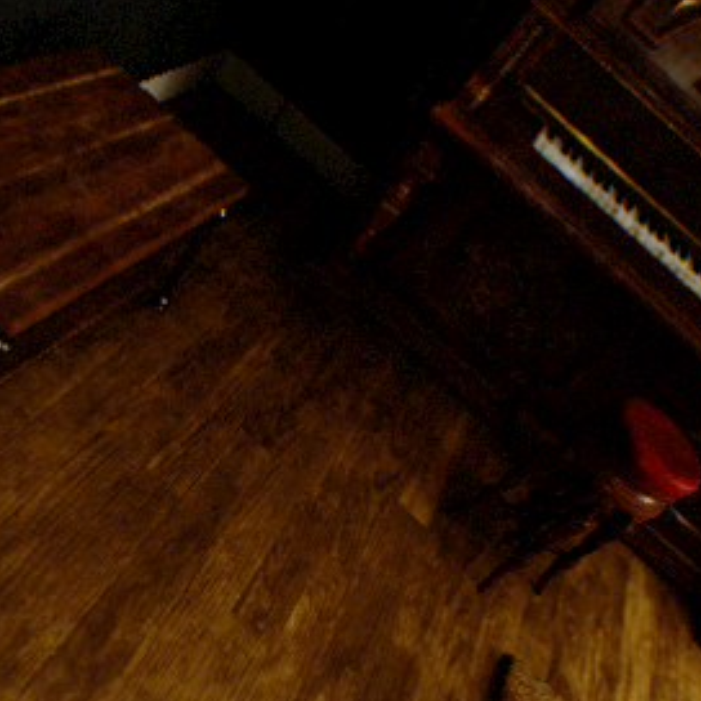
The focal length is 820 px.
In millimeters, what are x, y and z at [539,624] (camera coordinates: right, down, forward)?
(690, 1031, 3089)

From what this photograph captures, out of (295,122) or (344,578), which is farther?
(295,122)

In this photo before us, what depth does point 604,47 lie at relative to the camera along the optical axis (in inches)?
123

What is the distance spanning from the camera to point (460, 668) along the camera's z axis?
8.70 ft

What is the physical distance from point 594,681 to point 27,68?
2.77m

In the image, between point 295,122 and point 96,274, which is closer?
point 96,274

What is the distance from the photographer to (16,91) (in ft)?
7.33

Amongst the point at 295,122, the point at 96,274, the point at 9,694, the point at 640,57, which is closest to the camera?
the point at 9,694

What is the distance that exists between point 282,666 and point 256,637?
0.11m

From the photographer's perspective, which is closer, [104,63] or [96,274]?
[96,274]

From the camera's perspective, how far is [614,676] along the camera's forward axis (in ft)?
10.4

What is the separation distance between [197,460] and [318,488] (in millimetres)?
482

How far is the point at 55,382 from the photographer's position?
238 cm

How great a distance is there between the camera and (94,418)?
7.81 feet

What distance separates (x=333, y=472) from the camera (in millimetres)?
2928

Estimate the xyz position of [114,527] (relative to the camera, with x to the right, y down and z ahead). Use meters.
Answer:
(-0.65, 0.48, 2.15)

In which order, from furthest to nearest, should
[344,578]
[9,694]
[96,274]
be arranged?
[344,578]
[96,274]
[9,694]

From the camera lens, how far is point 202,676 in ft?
6.57

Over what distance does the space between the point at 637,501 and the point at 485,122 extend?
1340 mm

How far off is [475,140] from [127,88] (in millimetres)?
1168

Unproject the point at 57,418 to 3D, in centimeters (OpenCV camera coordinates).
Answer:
(-85, 20, 229)

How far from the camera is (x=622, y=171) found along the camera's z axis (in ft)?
10.7

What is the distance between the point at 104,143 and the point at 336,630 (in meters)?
1.55
